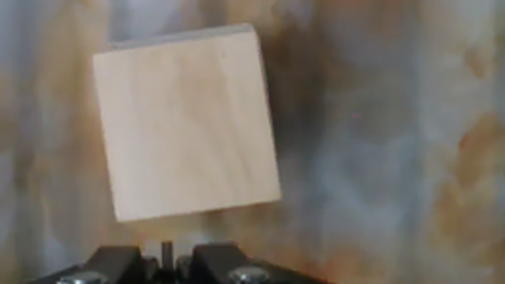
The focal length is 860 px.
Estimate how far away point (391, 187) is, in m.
0.360
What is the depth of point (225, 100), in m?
0.300
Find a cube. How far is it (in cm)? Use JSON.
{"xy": [187, 122], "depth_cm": 30.0}
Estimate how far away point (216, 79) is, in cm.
29.9
